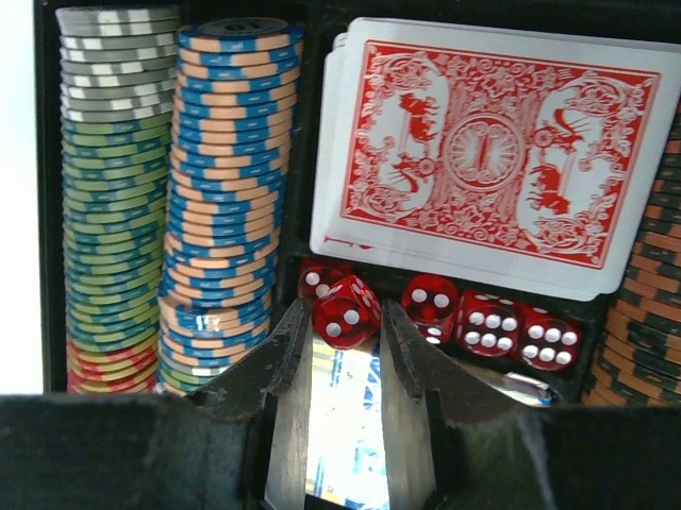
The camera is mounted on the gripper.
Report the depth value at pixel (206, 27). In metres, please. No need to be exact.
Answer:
0.14 m.
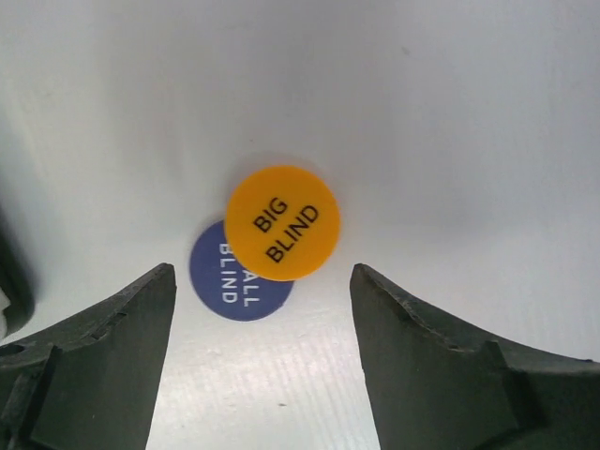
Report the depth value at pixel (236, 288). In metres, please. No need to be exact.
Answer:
0.18 m.
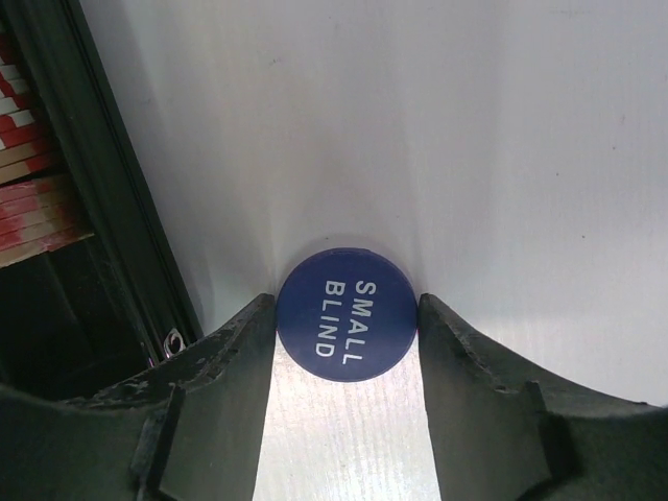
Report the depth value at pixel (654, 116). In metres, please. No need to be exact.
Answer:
0.13 m.
